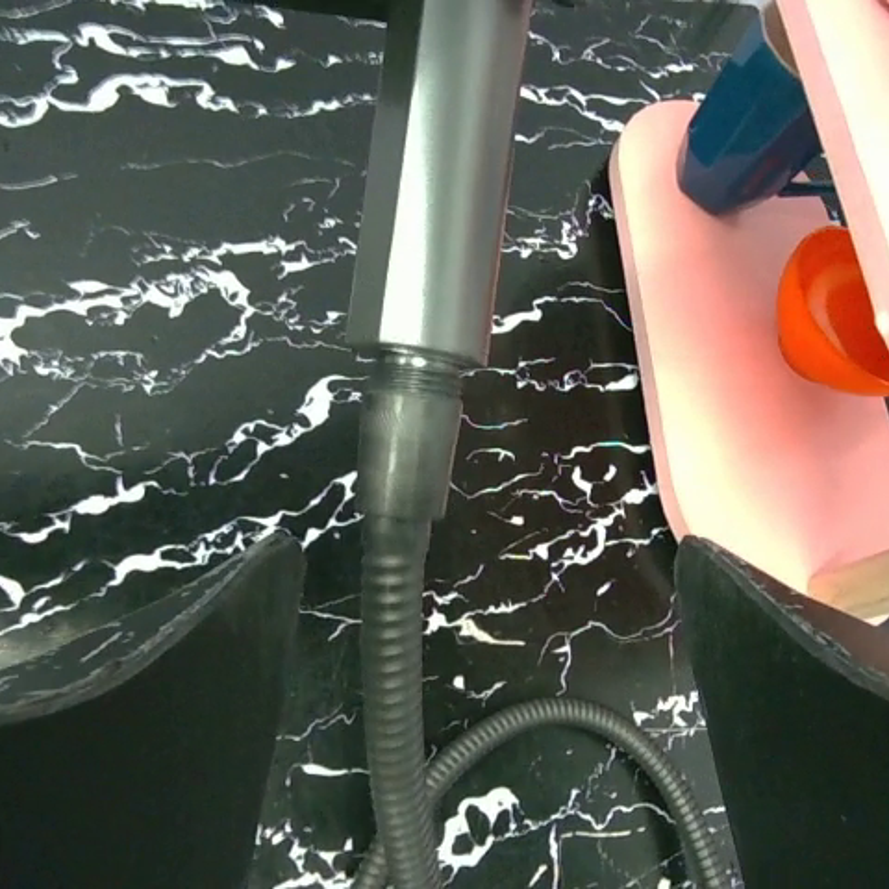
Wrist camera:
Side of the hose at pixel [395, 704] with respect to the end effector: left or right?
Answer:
left
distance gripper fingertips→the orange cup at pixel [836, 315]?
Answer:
39 centimeters
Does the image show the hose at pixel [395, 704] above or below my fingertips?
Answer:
below
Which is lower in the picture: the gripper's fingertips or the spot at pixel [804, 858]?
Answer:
the spot at pixel [804, 858]
